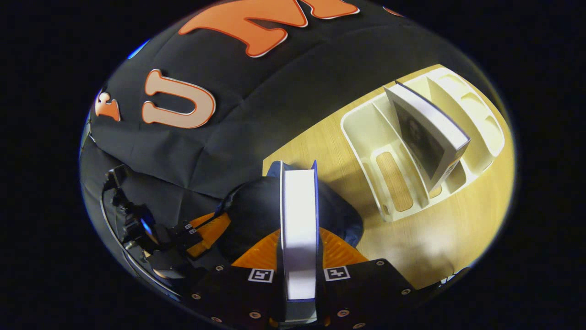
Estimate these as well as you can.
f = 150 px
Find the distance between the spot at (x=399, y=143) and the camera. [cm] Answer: Its depth is about 31.9cm.
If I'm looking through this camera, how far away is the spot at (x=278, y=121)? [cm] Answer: 52.7cm from the camera.
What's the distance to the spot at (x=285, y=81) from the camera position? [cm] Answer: The depth is 34.8cm.
